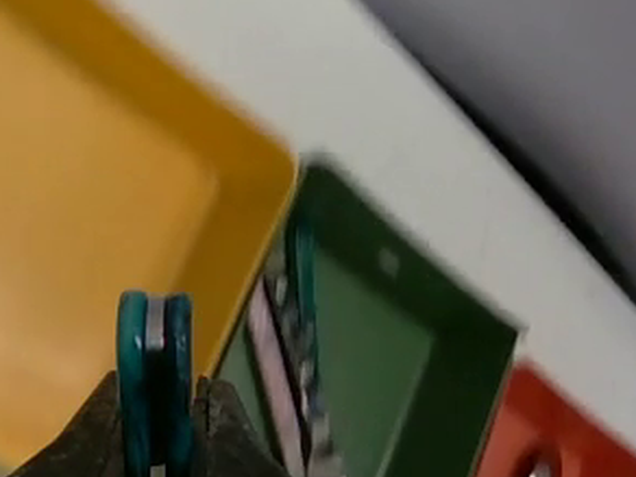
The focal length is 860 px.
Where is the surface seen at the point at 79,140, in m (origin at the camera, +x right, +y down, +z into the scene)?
(-0.109, -0.045, 0.385)

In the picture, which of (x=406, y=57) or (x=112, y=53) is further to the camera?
(x=406, y=57)

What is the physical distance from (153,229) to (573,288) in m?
0.37

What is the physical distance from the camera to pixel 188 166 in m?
0.42

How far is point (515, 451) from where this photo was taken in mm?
600

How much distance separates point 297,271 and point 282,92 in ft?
0.32

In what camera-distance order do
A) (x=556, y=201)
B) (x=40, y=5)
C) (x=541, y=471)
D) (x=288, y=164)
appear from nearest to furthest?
(x=40, y=5), (x=288, y=164), (x=541, y=471), (x=556, y=201)

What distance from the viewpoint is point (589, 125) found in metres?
0.58

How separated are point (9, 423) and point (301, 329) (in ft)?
0.54

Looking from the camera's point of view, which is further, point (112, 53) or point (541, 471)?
point (541, 471)

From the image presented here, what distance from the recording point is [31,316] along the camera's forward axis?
14.31 inches

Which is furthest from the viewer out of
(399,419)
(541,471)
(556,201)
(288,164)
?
(556,201)

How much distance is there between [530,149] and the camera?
2.051 feet

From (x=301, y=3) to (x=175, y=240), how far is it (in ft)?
0.53

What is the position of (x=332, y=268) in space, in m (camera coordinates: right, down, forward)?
(0.007, 0.018, 0.490)

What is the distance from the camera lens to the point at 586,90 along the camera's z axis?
0.55 metres

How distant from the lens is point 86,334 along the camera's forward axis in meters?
0.38

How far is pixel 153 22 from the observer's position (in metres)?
0.42

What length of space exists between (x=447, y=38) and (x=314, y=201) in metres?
0.17

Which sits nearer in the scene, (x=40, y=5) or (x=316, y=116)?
(x=40, y=5)

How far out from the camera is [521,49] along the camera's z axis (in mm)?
538

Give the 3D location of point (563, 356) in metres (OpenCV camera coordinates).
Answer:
(0.177, 0.087, 0.649)

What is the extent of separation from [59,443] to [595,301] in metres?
0.63
